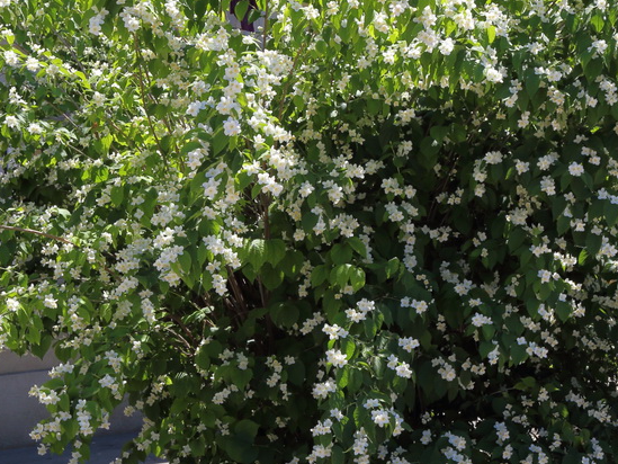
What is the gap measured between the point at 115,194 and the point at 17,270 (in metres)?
0.66

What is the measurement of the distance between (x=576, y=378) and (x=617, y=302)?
1.15ft

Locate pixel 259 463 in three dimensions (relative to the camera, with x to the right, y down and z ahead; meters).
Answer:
(-0.18, 0.84, 4.00)

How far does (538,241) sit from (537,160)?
0.28 meters

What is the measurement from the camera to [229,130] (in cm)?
304

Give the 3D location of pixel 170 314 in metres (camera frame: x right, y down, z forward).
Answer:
(-0.54, 0.32, 4.26)

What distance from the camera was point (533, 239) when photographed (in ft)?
12.5

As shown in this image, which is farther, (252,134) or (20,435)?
(20,435)

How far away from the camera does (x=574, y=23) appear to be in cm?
372

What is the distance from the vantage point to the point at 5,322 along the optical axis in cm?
347

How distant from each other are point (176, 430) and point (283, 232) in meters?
0.92

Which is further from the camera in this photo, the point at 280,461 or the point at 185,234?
the point at 280,461

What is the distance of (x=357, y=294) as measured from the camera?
3.71m

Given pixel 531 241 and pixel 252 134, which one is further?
pixel 531 241

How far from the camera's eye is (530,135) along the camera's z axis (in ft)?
12.9

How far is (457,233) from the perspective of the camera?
4270 millimetres

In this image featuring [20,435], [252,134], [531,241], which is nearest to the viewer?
[252,134]

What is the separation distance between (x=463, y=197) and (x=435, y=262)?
0.28 metres

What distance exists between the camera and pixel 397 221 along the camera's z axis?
3.84 m

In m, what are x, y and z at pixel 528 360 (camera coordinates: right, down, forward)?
(0.86, 0.50, 4.31)

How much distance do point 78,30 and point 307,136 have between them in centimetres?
105

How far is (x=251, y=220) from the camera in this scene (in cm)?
391

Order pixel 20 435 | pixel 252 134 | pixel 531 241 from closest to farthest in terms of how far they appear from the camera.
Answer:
pixel 252 134, pixel 531 241, pixel 20 435
